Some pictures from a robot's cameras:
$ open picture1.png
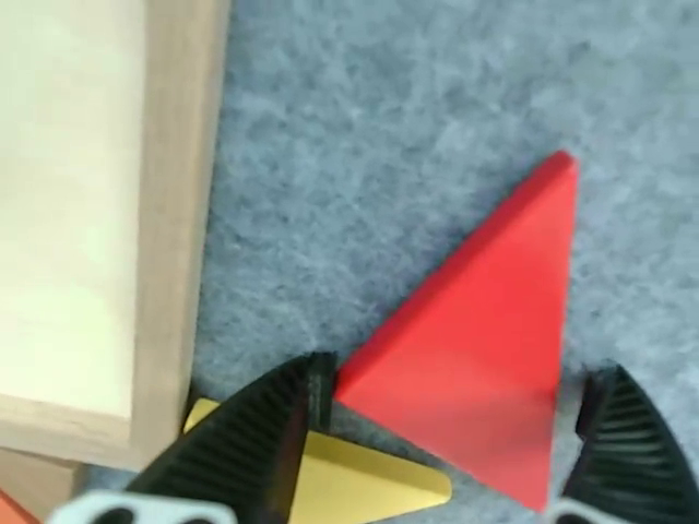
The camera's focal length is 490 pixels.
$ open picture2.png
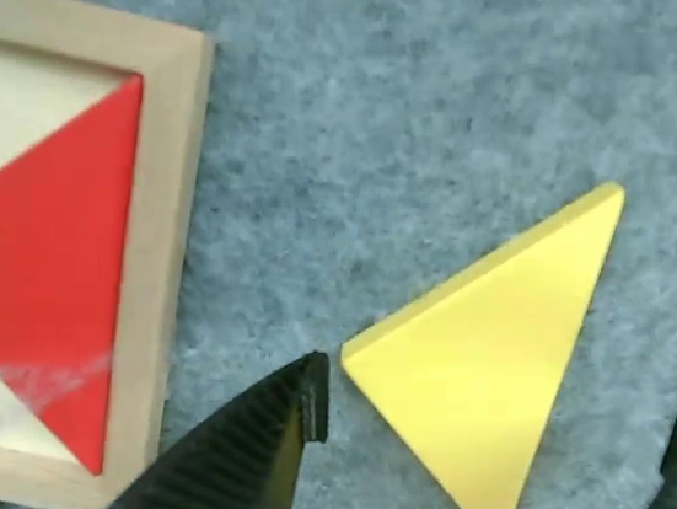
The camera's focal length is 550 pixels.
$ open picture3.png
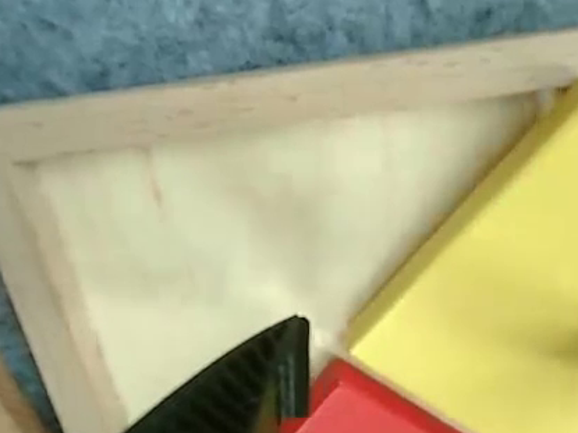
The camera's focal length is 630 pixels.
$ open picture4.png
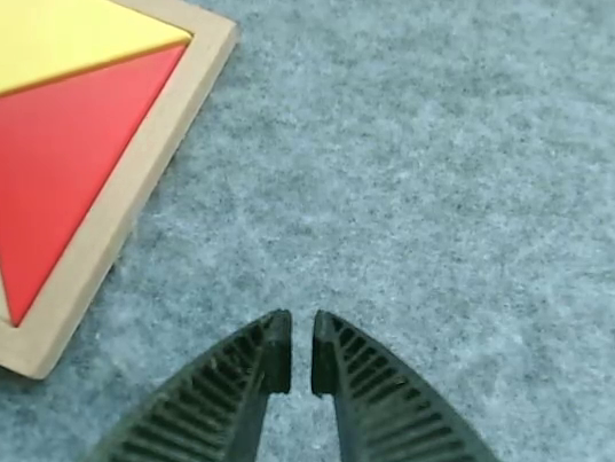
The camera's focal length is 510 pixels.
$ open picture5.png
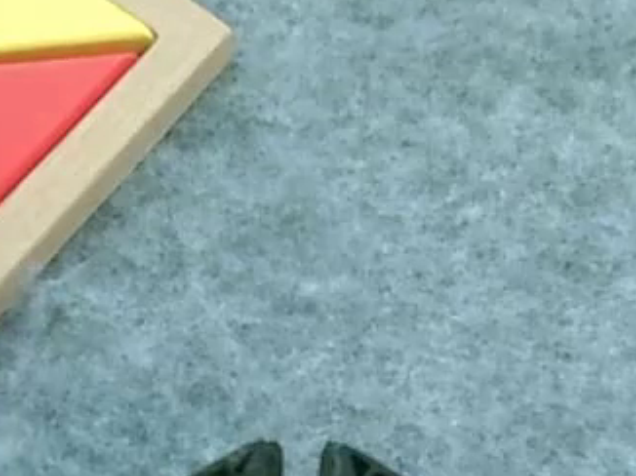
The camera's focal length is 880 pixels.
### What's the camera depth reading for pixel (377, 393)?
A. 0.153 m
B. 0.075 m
A

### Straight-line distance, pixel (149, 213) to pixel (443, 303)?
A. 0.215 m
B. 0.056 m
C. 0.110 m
B

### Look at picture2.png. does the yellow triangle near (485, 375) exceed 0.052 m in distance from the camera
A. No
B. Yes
B

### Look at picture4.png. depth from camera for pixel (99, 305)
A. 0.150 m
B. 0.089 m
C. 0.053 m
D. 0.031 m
A

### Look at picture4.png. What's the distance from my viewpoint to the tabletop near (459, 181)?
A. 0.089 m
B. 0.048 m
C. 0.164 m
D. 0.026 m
C

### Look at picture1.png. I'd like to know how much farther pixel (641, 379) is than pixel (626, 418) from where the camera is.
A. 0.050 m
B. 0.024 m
B

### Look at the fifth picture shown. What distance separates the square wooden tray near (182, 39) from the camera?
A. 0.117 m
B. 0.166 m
B

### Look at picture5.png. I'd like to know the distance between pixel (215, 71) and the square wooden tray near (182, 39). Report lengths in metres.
0.008 m

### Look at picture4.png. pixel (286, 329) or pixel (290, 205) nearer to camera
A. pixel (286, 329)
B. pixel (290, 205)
A

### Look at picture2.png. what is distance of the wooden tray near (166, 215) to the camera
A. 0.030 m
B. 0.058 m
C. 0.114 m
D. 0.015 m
C

